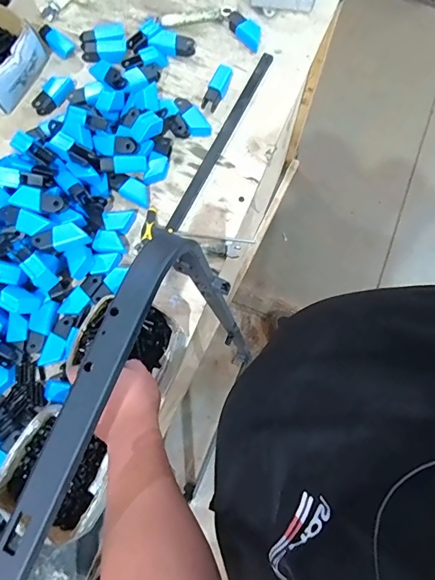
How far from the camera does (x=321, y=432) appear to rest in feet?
0.896

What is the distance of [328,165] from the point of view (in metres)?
1.498

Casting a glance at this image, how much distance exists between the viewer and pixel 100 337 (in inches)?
13.31

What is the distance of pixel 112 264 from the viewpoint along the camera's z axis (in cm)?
65.7

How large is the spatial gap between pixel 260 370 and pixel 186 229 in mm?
372

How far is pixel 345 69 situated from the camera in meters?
1.676

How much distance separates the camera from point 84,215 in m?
0.667

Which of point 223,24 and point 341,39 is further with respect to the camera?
point 341,39

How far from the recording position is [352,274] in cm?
144.0

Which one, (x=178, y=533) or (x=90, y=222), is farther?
(x=90, y=222)

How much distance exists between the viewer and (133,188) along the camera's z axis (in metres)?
0.696

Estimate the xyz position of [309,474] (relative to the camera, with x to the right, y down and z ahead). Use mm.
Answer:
(61, 123, 267)

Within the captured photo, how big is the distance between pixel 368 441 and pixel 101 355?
0.702 feet

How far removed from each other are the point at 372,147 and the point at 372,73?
1.150 feet

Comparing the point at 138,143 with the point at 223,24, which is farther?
the point at 223,24

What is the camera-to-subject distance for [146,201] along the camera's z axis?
69.9 cm

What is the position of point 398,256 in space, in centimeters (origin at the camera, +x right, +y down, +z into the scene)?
(66.0, -12.0, 146.0)

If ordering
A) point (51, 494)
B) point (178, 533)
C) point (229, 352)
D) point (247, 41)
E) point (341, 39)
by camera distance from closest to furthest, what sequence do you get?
point (51, 494), point (178, 533), point (247, 41), point (229, 352), point (341, 39)

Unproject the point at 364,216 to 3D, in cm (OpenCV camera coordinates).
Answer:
(53.9, -27.0, 147.1)

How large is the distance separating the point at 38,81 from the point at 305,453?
0.823 metres

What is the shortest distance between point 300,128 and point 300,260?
0.439 meters

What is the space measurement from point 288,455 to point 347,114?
1.660m

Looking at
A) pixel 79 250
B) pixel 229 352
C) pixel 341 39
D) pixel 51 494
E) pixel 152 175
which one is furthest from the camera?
pixel 341 39
